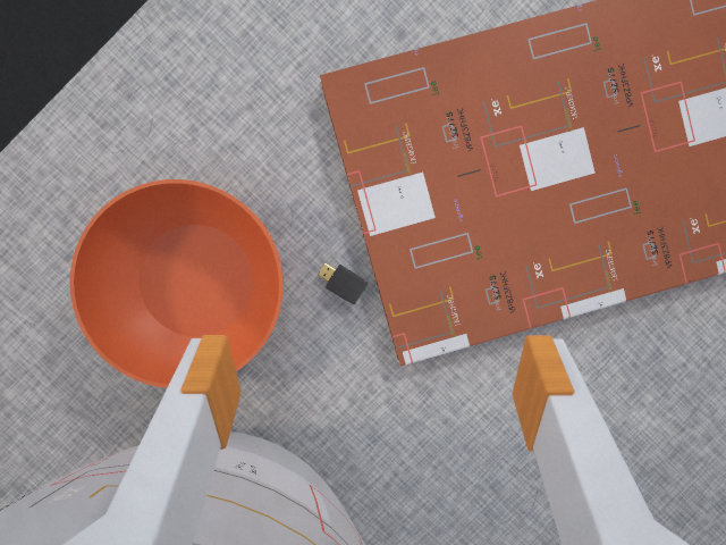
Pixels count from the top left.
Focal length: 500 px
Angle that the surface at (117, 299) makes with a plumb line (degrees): 43
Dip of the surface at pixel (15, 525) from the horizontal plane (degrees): 86
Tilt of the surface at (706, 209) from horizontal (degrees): 0
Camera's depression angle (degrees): 86
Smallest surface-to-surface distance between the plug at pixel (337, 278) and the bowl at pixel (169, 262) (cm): 2.5
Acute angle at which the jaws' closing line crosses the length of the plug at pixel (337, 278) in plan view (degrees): 33
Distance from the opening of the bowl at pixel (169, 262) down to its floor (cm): 3.0
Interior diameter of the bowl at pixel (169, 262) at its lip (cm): 9.6
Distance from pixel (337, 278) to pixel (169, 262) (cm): 9.0
